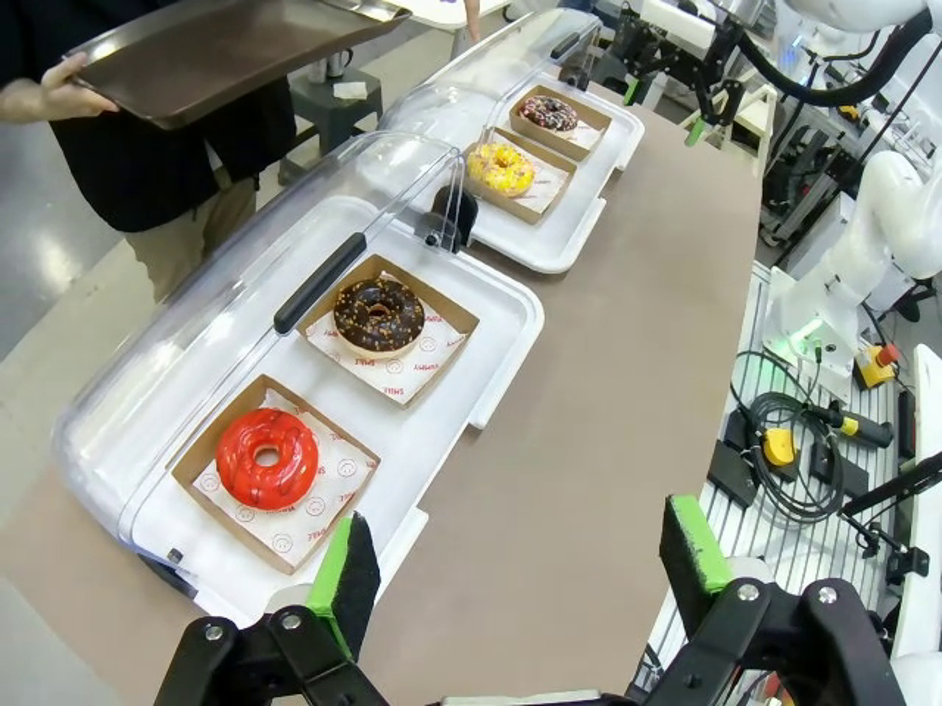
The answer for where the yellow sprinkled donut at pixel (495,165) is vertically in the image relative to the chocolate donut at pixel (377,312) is up.
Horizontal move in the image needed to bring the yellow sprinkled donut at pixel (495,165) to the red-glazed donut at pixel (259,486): left.
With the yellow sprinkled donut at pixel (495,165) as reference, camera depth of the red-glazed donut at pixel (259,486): closer.
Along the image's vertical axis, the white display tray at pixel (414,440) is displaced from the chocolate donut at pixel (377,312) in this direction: down.
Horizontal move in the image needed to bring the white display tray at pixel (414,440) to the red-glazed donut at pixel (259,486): left.
